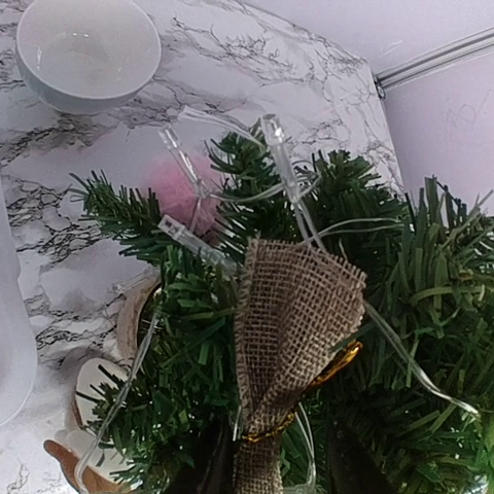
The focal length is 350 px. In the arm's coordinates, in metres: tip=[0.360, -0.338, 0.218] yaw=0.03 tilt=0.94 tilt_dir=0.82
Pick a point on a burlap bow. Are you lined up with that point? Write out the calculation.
Burlap bow: pixel (301, 304)
Going straight down, the gripper lands at: (97, 359)
Gap right in the image ≈ -0.004 m
Gap up in the image ≈ 0.039 m
Image right, in the arm's axes = (cos(yaw), sin(yaw)) = (cos(0.03), sin(0.03)) = (1.000, 0.030)
Image up, in the arm's axes = (-sin(yaw), cos(yaw)) = (-0.030, 1.000)
Move = gap right * image right + gap up * image up = -0.004 * (1.000, 0.030) + 0.039 * (-0.030, 1.000) = (-0.005, 0.039) m
Target = tip + move = (0.360, -0.338) + (-0.005, 0.039) = (0.355, -0.299) m
Length of the move = sqrt((-0.005)^2 + 0.039^2) = 0.039 m
Lined up (within 0.02 m)? 0.039 >= 0.02, so no
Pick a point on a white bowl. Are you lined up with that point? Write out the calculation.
White bowl: pixel (87, 51)
Going straight down, the gripper lands at: (97, 359)
Gap right in the image ≈ -0.049 m
Gap up in the image ≈ 0.251 m
Image right, in the arm's axes = (cos(yaw), sin(yaw)) = (cos(0.03), sin(0.03)) = (1.000, 0.030)
Image up, in the arm's axes = (-sin(yaw), cos(yaw)) = (-0.030, 1.000)
Move = gap right * image right + gap up * image up = -0.049 * (1.000, 0.030) + 0.251 * (-0.030, 1.000) = (-0.057, 0.250) m
Target = tip + move = (0.360, -0.338) + (-0.057, 0.250) = (0.303, -0.088) m
Length of the move = sqrt((-0.057)^2 + 0.250^2) = 0.256 m
Lined up (within 0.02 m)? 0.256 >= 0.02, so no
